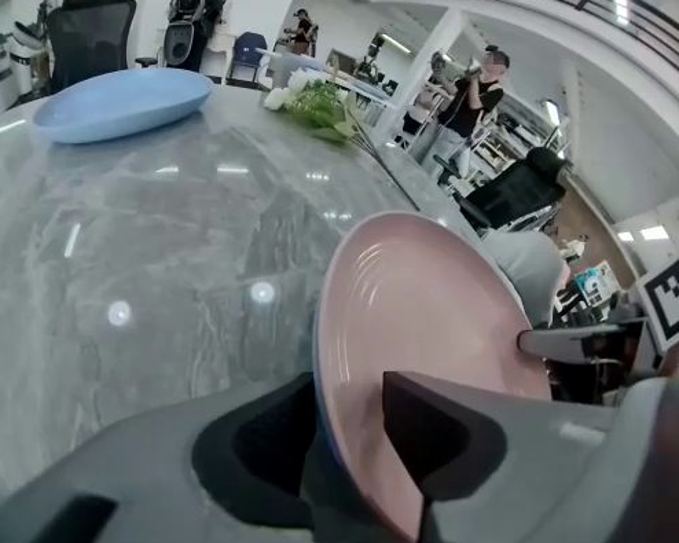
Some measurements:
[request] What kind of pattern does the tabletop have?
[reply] It has a grey marbled pattern with lighter veins.
[request] Which is nearer to the camera, would you say: point (498, 244) or point (432, 301)?
[reply] point (432, 301)
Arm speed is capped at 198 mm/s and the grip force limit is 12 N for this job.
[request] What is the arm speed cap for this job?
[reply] 198 mm/s
[request] Is it point (441, 198) or the pink plate near (432, 326) that's closer to the camera?
[reply] pink plate near (432, 326)
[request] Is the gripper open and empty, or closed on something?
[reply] Closed on something
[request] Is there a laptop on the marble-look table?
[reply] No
[request] How far away from the viewer does point (511, 266) sit? Report lengths in m.
[reply] 0.804
